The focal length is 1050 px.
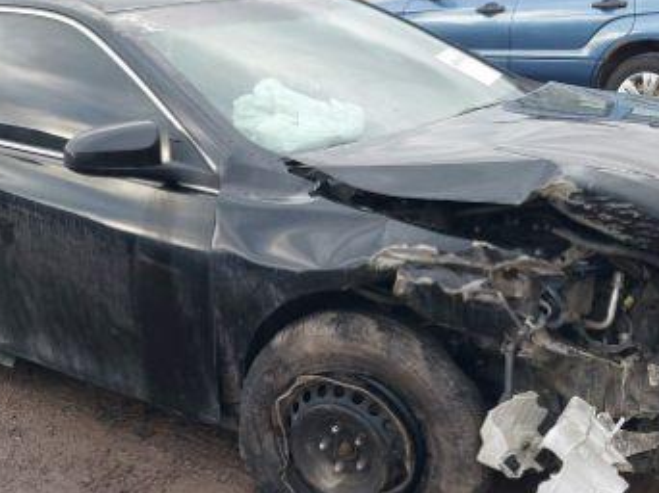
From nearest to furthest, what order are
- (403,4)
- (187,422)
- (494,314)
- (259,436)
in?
(494,314) < (259,436) < (187,422) < (403,4)

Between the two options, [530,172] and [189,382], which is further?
[189,382]

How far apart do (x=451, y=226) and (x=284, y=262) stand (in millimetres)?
503

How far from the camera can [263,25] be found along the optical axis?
3.93 m

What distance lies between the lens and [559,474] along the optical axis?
2.80 m

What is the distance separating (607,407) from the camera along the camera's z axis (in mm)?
2736

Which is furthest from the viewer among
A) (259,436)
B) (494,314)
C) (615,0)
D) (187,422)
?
(615,0)

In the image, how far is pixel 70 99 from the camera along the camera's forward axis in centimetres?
364

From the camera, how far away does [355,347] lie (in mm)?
2980

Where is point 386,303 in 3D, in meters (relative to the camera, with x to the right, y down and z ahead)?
(0.16, 0.16, 3.03)

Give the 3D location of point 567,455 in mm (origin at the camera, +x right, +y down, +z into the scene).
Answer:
(621, 546, 2746)

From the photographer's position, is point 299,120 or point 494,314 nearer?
point 494,314

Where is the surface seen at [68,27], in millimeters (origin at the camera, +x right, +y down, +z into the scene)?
(-926, -775, 3698)

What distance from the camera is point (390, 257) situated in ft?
9.40

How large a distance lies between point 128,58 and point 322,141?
0.71 metres

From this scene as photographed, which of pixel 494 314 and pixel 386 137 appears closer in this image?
pixel 494 314

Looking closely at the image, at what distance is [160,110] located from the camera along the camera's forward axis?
3.36m

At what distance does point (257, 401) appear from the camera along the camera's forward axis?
126 inches

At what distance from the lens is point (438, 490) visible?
2.97m

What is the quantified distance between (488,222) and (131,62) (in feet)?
4.37

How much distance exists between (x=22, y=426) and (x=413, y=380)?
1869 mm

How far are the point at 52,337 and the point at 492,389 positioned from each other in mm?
1658

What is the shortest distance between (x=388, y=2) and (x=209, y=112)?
19.8ft
